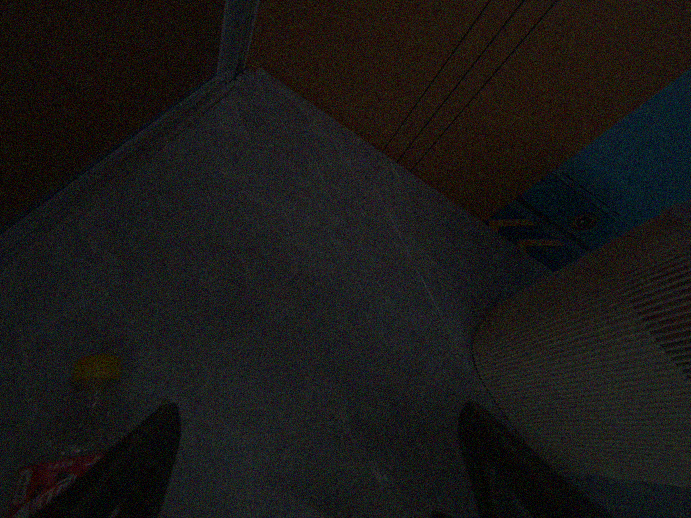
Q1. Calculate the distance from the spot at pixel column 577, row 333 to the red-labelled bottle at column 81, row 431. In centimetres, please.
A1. About 45.6 centimetres

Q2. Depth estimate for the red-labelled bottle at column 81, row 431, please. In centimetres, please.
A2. About 18.2 centimetres

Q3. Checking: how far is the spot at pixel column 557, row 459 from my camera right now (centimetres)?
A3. About 40.2 centimetres

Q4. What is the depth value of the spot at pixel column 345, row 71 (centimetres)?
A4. About 53.0 centimetres

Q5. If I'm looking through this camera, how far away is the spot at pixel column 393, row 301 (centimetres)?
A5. About 42.9 centimetres

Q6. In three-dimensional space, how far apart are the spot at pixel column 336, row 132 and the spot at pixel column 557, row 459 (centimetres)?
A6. About 57.6 centimetres

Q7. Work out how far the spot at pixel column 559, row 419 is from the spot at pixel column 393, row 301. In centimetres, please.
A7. About 23.0 centimetres

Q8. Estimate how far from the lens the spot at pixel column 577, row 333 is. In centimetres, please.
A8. About 33.9 centimetres

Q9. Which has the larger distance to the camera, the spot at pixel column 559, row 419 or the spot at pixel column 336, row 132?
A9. The spot at pixel column 336, row 132

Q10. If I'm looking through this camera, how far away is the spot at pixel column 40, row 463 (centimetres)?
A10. About 15.6 centimetres

